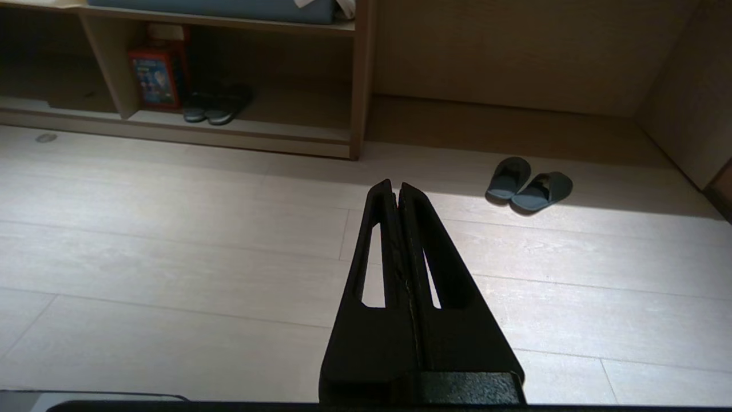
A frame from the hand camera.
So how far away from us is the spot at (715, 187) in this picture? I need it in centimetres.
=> Approx. 117.7 centimetres
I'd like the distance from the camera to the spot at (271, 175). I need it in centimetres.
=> Approx. 118.8 centimetres
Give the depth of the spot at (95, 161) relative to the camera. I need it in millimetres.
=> Approx. 1184 millimetres
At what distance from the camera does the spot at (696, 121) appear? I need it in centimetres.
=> Approx. 125.7 centimetres
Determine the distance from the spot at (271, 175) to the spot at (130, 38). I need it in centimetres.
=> Approx. 66.0 centimetres
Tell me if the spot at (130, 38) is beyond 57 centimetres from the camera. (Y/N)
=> Y
